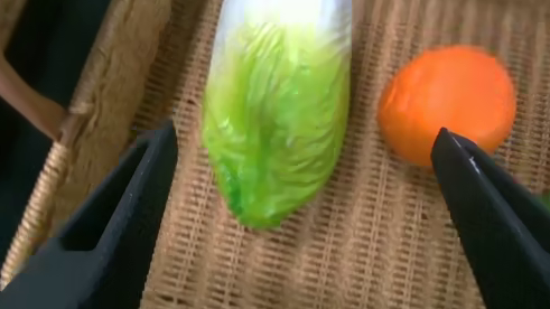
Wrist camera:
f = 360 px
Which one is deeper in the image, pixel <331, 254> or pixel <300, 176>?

pixel <331, 254>

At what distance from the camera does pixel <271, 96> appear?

approx. 7.5 inches

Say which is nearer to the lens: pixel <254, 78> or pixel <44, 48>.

pixel <254, 78>

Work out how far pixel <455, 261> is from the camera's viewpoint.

approx. 9.6 inches

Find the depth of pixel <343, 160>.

approx. 9.9 inches

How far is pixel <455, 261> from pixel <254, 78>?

approx. 7.1 inches

